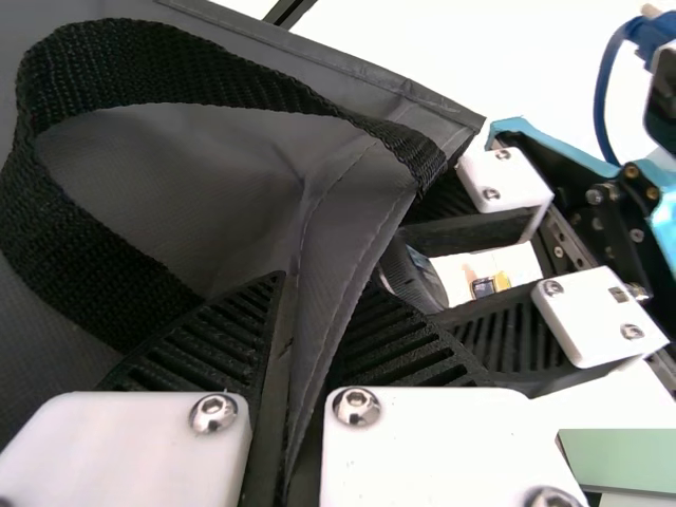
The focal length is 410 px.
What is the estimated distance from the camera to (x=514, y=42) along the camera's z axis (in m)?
0.673

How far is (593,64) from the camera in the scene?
2.141 ft

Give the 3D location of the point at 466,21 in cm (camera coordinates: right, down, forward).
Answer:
(17.6, -30.9, 55.9)

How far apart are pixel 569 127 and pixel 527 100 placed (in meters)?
0.088

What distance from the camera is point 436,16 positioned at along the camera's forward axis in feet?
1.708

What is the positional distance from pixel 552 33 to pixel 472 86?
0.146 metres

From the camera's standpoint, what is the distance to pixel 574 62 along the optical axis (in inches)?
26.54

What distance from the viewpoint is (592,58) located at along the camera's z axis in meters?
0.657

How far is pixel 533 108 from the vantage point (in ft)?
2.402

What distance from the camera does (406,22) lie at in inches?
20.08

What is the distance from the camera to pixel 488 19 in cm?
57.2

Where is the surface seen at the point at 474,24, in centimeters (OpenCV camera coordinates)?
(19.2, -31.3, 57.5)

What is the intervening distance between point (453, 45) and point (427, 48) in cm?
5.0

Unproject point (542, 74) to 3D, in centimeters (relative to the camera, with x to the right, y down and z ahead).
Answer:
(35.3, -29.9, 70.7)

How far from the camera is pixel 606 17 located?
63.4 cm
